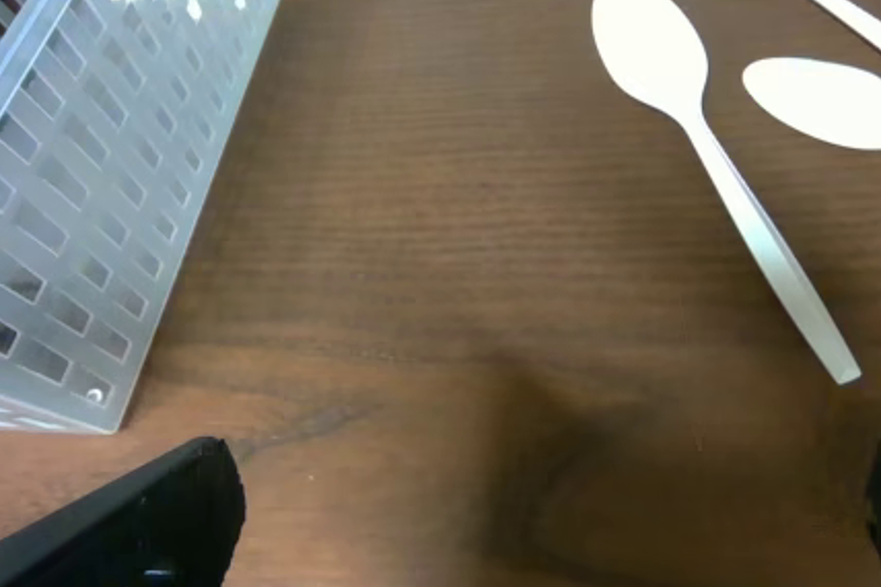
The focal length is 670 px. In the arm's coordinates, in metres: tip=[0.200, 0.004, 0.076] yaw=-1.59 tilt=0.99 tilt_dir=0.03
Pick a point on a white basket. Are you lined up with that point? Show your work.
White basket: at (64, 101)
Going straight down, the gripper lands at: (565, 567)
Error right in the picture ≈ -0.126 m
Error up in the picture ≈ 0.100 m
Picture right, in the arm's axes = (cos(yaw), sin(yaw)) = (cos(-1.59), sin(-1.59)) = (-0.019, -1.000)
Picture up, in the arm's axes = (-sin(yaw), cos(yaw)) = (1.000, -0.019)
Move = error right × picture right + error up × picture up = -0.126 × (-0.019, -1.000) + 0.100 × (1.000, -0.019) = (0.102, 0.124) m
New position = tip + move = (0.200, 0.004) + (0.102, 0.124) = (0.302, 0.128) m
Distance to move = √(0.102² + 0.124²) = 0.161 m
Lined up (within 0.02 m)? 0.161 ≥ 0.02, so no
